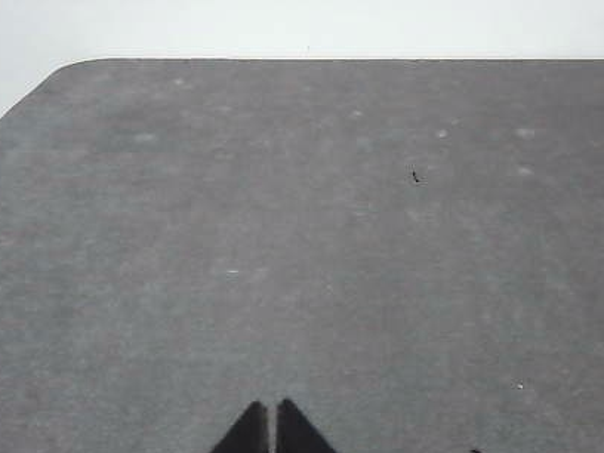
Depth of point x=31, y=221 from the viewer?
About 417 mm.
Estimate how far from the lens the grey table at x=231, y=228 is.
About 412 mm.
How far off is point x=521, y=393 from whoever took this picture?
About 292 mm.
